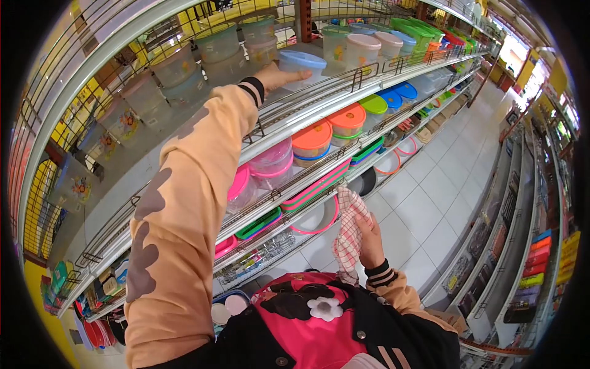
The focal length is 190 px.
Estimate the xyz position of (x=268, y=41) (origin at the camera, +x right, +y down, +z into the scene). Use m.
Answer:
(-0.089, -0.423, 0.439)

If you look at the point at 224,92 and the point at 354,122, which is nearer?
the point at 224,92

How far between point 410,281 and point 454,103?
2.27m

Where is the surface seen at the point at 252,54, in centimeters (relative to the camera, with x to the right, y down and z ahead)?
(-14.0, -39.9, 46.7)

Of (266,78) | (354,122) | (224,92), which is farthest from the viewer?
(354,122)

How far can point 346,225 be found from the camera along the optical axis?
1.286 ft

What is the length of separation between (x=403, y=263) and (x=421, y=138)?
1.20 metres

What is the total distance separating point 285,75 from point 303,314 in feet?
1.28

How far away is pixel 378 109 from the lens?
0.64 m

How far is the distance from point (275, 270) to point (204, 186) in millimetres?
1266

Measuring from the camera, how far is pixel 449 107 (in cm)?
168.4

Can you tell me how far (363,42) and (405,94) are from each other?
53.2cm

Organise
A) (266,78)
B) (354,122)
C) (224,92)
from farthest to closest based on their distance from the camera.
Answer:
(354,122)
(266,78)
(224,92)

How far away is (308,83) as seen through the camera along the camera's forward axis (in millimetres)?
349

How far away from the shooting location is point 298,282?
1.077 feet

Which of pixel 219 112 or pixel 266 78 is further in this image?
pixel 266 78

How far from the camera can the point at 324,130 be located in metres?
0.59

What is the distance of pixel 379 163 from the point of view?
138.8 cm

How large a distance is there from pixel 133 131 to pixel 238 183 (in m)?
0.36

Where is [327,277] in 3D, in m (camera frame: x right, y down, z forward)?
(0.074, 0.238, 0.437)

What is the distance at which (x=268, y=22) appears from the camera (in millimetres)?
387

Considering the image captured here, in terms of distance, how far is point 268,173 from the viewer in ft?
1.77
